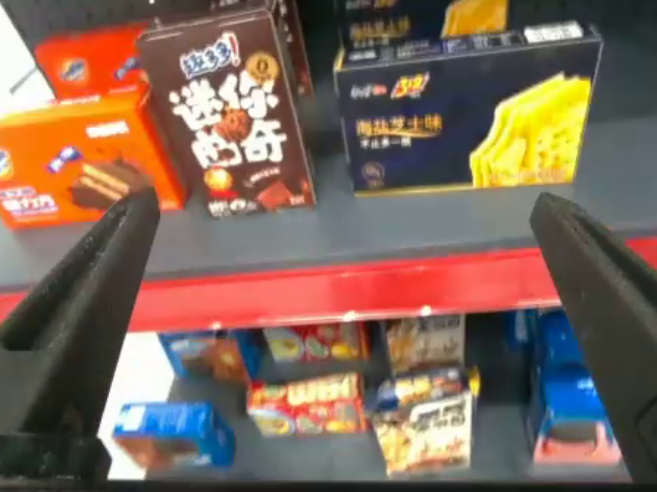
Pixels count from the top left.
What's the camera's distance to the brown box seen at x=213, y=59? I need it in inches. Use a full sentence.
From where the picture was taken, the brown box seen at x=213, y=59 is about 11.9 inches away.
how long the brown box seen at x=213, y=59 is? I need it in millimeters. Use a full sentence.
The physical length of the brown box seen at x=213, y=59 comes to roughly 144 millimeters.
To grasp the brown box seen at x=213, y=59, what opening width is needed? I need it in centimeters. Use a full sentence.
Side to side, the width of the brown box seen at x=213, y=59 is about 9.2 centimeters.
